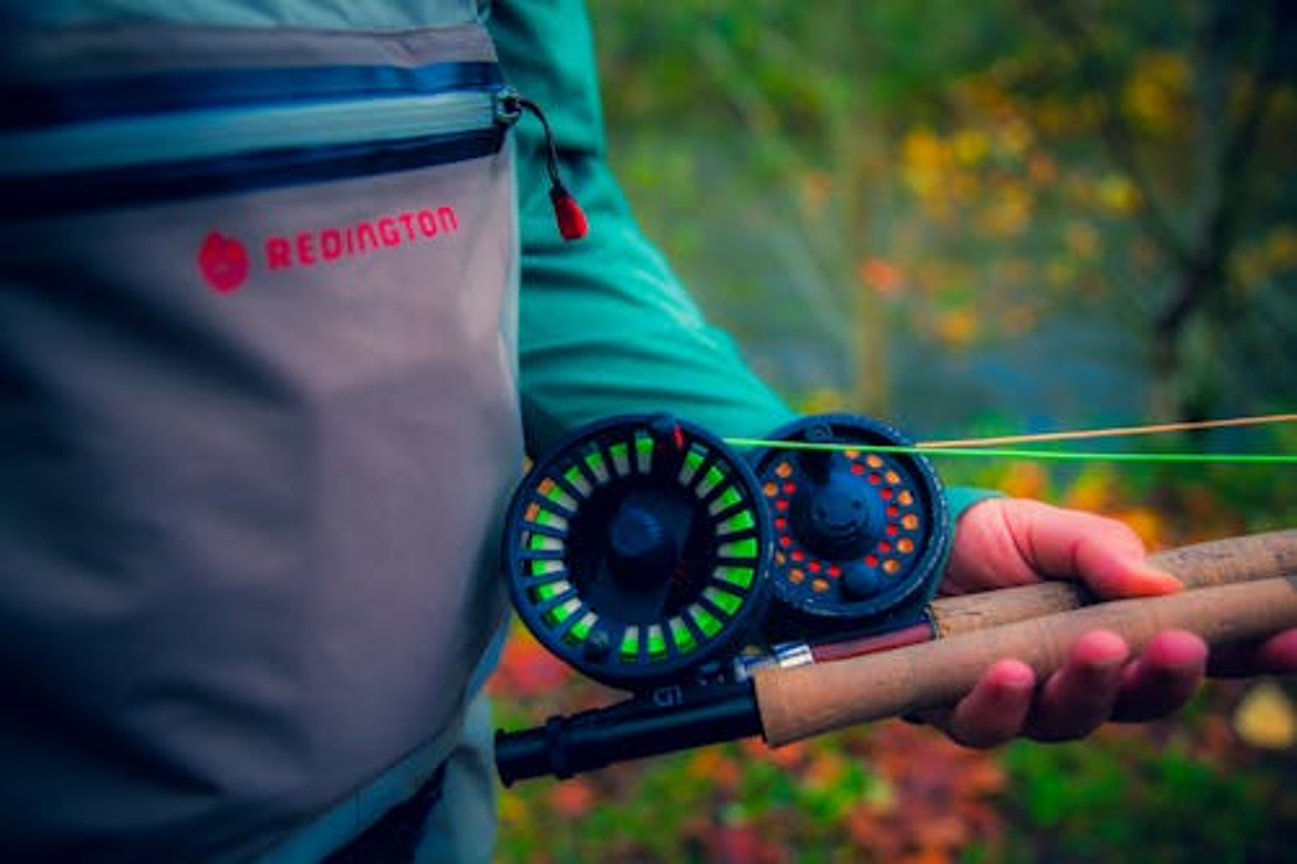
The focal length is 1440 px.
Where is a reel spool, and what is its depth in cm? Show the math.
Position in the image: (639, 551)
Edges: (623, 686), (654, 416)
Size in the image = √((654 − 623)² + (686 − 416)²) = 272 px
Real size ≈ 9.4 cm
Depth = focal length × real size ÷ size in the image = 1440 × 9.4 ÷ 272 = 49.8 cm
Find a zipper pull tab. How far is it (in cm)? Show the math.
Position in the image: (559, 190)
Edges: (514, 92), (579, 237)
Size in the image = √((579 − 514)² + (237 − 92)²) = 159 px
Real size ≈ 5.8 cm
Depth = focal length × real size ÷ size in the image = 1440 × 5.8 ÷ 159 = 52.5 cm
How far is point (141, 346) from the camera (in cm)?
39.9
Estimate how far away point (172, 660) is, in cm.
40.9
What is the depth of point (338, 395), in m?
0.431
